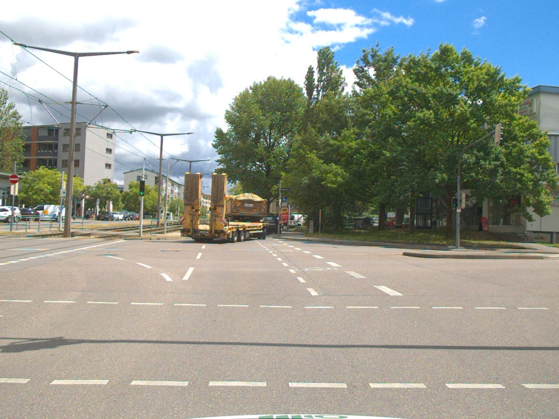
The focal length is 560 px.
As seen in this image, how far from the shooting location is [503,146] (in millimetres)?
32615

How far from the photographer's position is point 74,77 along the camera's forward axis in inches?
1198

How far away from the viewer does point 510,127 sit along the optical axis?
34.2m

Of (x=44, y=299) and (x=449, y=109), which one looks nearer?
(x=44, y=299)

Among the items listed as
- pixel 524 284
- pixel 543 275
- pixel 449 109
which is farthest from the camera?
pixel 449 109

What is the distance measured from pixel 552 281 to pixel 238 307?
790 cm

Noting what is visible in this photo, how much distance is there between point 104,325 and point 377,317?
12.5ft

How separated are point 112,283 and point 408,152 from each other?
2608cm

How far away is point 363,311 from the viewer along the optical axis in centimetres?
874

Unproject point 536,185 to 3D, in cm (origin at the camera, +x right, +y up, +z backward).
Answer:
(1551, 137, -3427)

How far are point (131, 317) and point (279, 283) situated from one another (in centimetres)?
469

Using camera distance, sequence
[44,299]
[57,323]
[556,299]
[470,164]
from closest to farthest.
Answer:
[57,323], [44,299], [556,299], [470,164]

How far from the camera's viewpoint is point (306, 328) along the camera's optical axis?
748cm

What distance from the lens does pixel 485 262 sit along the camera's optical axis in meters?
18.1

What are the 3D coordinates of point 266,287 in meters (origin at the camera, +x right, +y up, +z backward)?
(-0.27, -1.49, -11.24)

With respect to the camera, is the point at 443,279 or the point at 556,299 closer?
the point at 556,299

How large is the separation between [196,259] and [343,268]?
5.02 meters

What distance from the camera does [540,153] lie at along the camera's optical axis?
34931 millimetres

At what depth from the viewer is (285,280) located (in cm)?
1261

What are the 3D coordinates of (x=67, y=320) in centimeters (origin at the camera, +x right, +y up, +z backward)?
(-287, -143, -761)

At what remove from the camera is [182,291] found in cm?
1048

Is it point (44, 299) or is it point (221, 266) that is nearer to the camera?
point (44, 299)

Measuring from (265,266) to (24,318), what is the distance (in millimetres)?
8886
